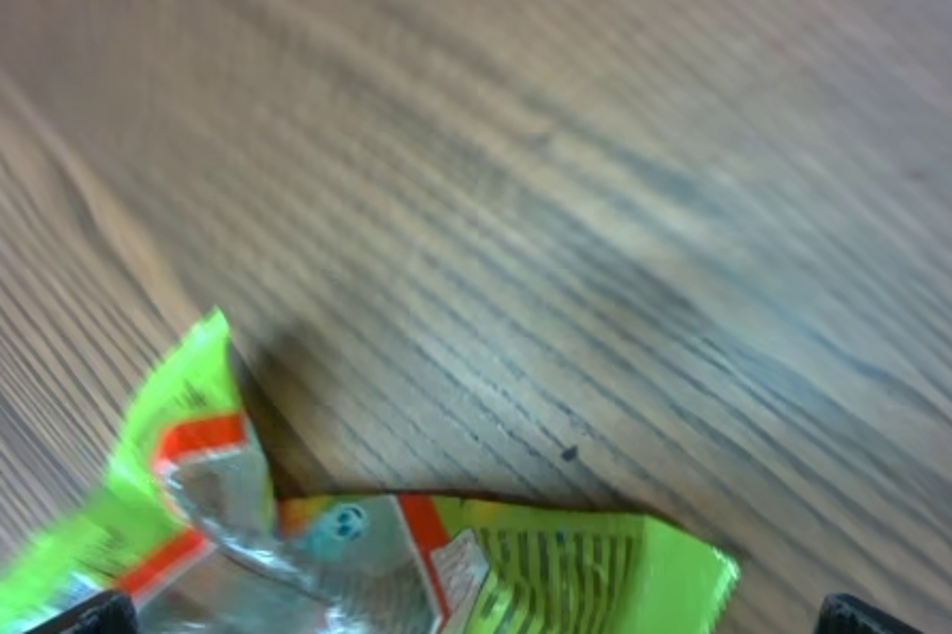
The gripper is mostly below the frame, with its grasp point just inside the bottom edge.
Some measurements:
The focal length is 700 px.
**For alignment with the green packet seen at (381, 626), what lateral step should the arm take (m)?**
The left/right gap between the gripper fingers and the green packet seen at (381, 626) measures 0.025 m left.

**How far does the TCP still need to travel forward to reach the level of the green packet seen at (381, 626) (m)?**
The gripper's remaining advance to be level with the green packet seen at (381, 626) is 0.073 m.

